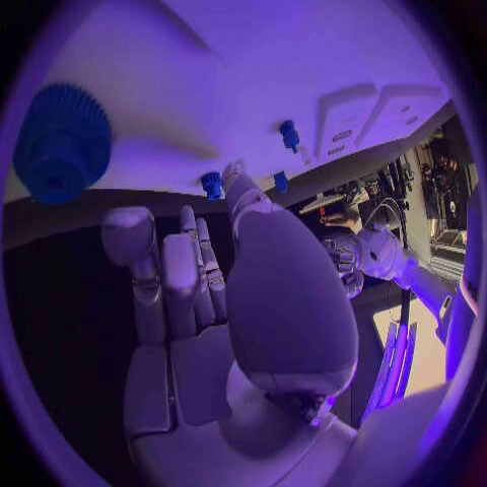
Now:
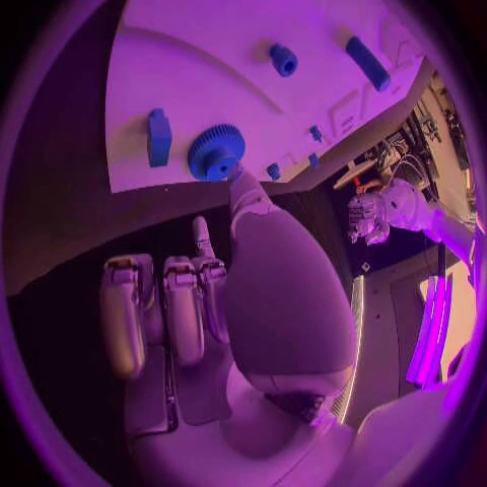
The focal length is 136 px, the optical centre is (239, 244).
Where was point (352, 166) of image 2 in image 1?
[320, 197]
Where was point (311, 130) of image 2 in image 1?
[285, 126]
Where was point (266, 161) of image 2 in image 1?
[198, 166]
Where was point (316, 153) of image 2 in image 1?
[285, 172]
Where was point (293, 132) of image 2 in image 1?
[248, 119]
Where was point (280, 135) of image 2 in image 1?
[218, 117]
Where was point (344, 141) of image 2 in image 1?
[324, 167]
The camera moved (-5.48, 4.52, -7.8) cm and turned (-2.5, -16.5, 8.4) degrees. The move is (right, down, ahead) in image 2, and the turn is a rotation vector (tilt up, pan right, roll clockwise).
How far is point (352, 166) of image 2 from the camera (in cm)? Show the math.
In image 1: (320, 197)
Lens distortion: too large to triangulate
Estimated depth: about 110.9 cm
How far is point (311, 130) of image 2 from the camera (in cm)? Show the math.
In image 1: (285, 126)
Lens distortion: too large to triangulate
Estimated depth: about 15.5 cm
